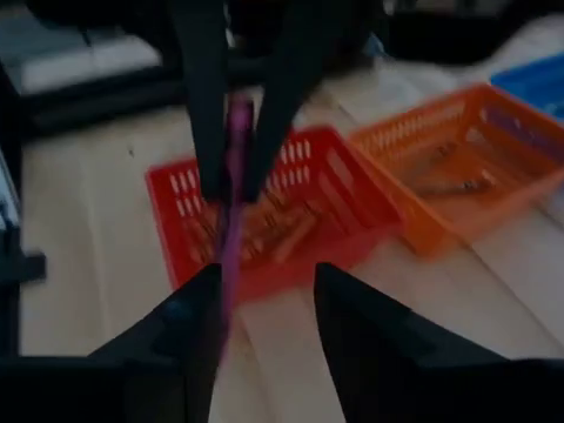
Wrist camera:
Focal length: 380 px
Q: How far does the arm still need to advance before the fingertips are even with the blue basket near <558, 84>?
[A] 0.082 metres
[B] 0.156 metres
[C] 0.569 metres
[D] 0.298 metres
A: D
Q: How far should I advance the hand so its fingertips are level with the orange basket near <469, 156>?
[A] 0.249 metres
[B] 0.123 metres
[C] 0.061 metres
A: A
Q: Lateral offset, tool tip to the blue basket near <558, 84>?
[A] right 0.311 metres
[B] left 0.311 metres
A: A
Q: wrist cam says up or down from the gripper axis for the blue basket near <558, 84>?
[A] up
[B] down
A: A
